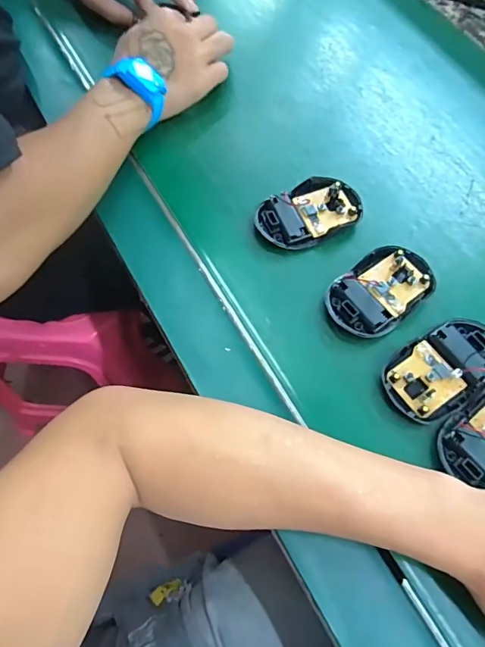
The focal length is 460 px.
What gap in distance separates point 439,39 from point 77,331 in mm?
592

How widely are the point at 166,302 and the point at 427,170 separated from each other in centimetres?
28.1

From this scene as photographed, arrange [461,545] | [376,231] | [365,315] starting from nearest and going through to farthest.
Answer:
1. [461,545]
2. [365,315]
3. [376,231]

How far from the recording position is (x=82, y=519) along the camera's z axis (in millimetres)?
224

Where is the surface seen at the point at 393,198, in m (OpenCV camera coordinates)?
(0.141, -0.117, 0.430)

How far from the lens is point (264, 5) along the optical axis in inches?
21.59

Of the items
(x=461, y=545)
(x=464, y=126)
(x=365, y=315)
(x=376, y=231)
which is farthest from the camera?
(x=464, y=126)

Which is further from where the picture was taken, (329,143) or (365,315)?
(329,143)

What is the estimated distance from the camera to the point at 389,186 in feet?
1.426

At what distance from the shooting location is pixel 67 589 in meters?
0.205

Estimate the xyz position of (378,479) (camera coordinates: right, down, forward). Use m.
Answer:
(0.079, 0.090, 0.267)

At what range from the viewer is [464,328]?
36.7cm

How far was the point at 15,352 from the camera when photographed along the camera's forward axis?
2.393 ft

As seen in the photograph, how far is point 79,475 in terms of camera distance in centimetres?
23.4

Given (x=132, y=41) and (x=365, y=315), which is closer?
(x=365, y=315)

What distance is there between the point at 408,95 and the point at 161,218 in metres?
0.296

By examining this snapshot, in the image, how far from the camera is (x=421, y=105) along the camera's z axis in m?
0.481

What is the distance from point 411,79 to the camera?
497 millimetres

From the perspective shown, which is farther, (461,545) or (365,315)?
(365,315)

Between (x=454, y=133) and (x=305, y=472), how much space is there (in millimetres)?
383

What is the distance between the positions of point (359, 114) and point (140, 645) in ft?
1.810

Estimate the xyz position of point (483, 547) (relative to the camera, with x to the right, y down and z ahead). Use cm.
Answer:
(13.2, 12.2, 25.2)

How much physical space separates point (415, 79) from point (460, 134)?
0.285 ft
